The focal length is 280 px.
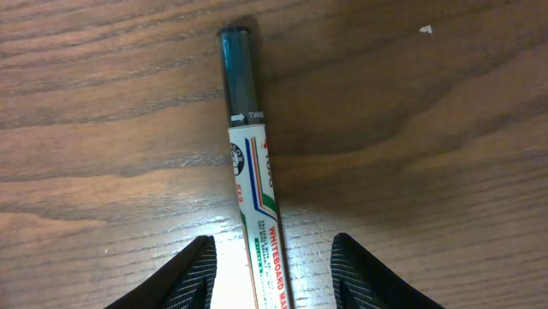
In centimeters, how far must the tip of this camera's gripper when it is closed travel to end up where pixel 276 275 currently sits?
2.2

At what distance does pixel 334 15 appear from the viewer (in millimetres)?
117

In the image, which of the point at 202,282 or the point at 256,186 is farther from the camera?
the point at 256,186

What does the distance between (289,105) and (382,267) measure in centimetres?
7.3

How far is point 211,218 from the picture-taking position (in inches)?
4.98

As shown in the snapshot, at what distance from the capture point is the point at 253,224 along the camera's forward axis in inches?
4.33

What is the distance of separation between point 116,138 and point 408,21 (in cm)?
13.8

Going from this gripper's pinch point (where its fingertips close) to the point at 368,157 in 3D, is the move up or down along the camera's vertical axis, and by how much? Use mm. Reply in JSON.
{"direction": "up", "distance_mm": 33}

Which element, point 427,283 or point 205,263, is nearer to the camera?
point 205,263

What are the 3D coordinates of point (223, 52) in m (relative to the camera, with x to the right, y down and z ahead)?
(-0.019, -0.039, 0.109)

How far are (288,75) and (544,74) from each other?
0.11 m

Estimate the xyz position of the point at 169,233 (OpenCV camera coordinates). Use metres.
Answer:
(-0.047, 0.037, 0.128)

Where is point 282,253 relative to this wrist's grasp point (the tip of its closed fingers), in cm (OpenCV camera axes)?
(0.5, 0.7, 2.2)

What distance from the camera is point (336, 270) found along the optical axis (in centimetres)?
9.2

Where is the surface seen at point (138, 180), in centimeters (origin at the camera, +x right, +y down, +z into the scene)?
(-6.1, 1.3, 12.7)

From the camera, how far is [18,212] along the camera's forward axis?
0.432ft

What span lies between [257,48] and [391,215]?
0.307 ft

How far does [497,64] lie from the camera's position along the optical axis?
11.5 cm

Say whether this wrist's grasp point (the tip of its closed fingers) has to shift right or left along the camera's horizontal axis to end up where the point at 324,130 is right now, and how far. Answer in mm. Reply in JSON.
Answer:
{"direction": "right", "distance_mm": 23}

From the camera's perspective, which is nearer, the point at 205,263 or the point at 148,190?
the point at 205,263

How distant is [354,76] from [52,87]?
136 mm

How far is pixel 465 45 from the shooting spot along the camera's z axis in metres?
0.12

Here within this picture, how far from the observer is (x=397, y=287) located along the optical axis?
2.44 inches

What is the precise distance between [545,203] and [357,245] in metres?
0.10

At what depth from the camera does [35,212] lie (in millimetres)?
131
